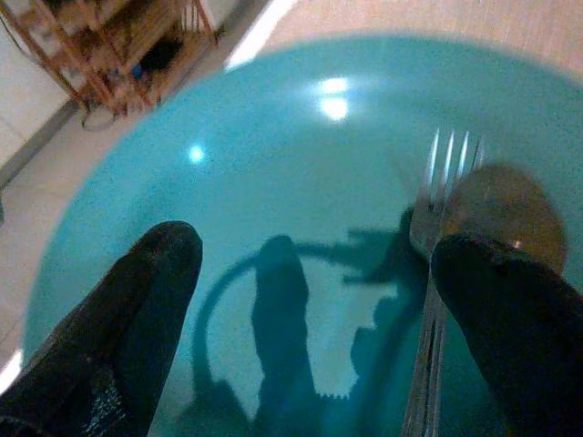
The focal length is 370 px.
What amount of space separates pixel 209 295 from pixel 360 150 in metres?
0.090

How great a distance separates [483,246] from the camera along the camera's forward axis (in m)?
0.086

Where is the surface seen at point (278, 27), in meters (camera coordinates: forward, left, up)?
(0.276, 0.009, 0.139)

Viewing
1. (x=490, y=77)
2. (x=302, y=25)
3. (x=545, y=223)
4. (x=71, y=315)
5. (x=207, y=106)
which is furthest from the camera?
(x=302, y=25)

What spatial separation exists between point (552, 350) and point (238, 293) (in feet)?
0.347

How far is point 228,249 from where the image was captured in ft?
0.519

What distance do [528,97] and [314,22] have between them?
17.6 cm

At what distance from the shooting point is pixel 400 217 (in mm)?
145

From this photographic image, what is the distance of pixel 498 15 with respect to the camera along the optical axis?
0.737 feet

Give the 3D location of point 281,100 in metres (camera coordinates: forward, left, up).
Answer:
(0.183, 0.005, 0.056)

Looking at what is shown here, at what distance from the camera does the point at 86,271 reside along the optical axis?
0.151 meters

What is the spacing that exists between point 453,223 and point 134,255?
0.098 m

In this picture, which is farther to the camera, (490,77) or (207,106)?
(207,106)

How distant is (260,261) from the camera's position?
152 millimetres

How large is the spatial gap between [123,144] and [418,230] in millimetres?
138

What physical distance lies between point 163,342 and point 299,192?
0.100m

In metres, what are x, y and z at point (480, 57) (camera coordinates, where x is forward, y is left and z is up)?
(0.155, -0.079, 0.065)

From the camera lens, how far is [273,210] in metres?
0.164

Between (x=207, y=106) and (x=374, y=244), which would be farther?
(x=207, y=106)

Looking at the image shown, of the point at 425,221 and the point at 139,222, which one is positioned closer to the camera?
the point at 425,221

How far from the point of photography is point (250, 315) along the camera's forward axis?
0.140 metres

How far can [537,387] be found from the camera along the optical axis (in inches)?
2.66

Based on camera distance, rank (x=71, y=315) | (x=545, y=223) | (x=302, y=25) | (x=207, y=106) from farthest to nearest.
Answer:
(x=302, y=25)
(x=207, y=106)
(x=545, y=223)
(x=71, y=315)
